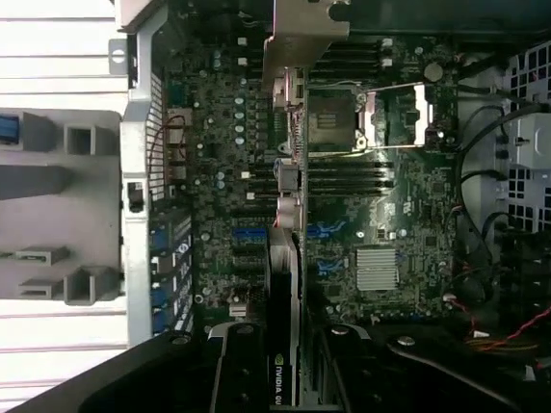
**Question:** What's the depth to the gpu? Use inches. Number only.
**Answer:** 5.5

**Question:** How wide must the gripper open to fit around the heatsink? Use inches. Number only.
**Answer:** 1.7

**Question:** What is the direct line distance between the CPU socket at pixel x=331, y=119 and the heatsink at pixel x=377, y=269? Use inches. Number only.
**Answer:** 6.5

